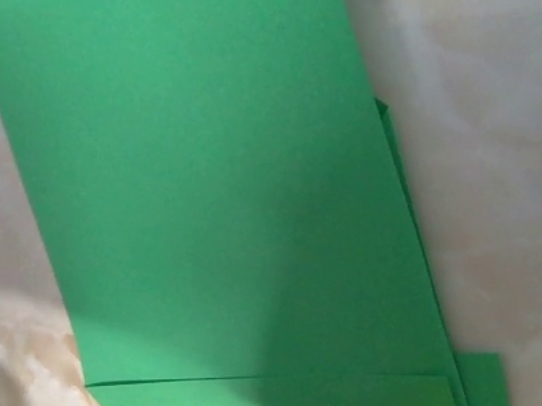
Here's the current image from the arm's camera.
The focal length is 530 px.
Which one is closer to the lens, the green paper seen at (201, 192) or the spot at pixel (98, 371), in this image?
the green paper seen at (201, 192)

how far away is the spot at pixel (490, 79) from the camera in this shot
about 7.2 cm

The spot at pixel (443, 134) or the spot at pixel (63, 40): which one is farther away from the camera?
the spot at pixel (63, 40)

